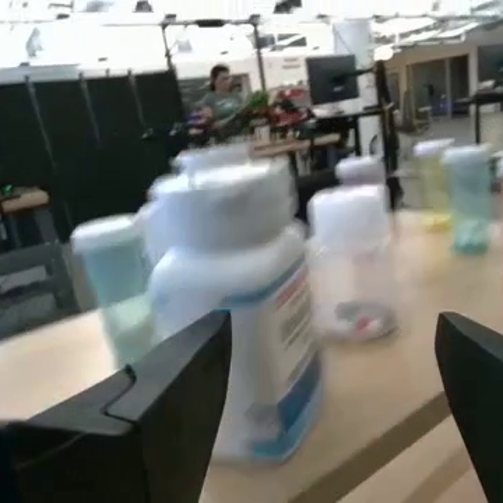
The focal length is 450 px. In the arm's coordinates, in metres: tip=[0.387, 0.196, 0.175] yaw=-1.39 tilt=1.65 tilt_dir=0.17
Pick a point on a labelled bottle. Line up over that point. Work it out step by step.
Labelled bottle: pixel (250, 322)
Spot straight below the gripper: (360, 480)
Offset right in the picture ≈ -0.024 m
Offset up in the picture ≈ 0.008 m
Picture right, in the arm's axes = (cos(yaw), sin(yaw)) = (cos(-1.39), sin(-1.39)) = (0.180, -0.984)
Picture up, in the arm's axes = (-sin(yaw), cos(yaw)) = (0.984, 0.180)
Move = offset right × picture right + offset up × picture up = -0.024 × (0.180, -0.984) + 0.008 × (0.984, 0.180) = (0.004, 0.025) m
Target = tip + move = (0.387, 0.196) + (0.004, 0.025) = (0.391, 0.221) m
Distance to move = √(0.004² + 0.025²) = 0.025 m
Already lined up (within 0.02 m)? 0.025 ≥ 0.02, so no
